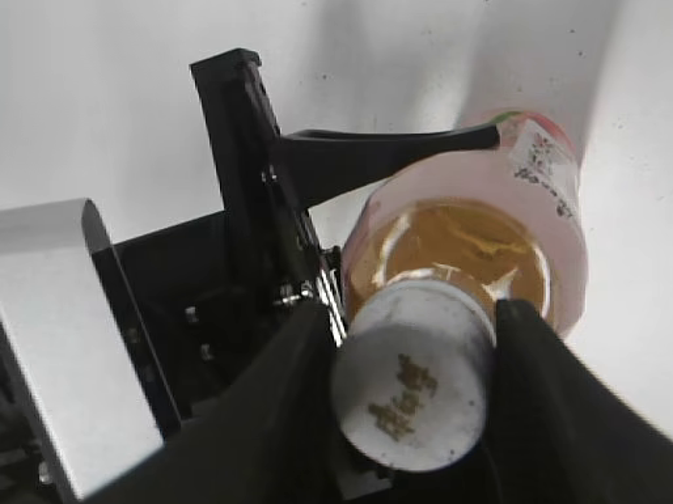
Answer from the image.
**State whether the gripper appears to the left or right of the bottle @ (466, 231) in the photo.**
left

**Camera directions only: what left/right, up/down and forward/back move takes the bottle @ (466, 231) to the white cap @ (411, 369)? [inches]**
0.4 left, 0.8 down, 1.3 back

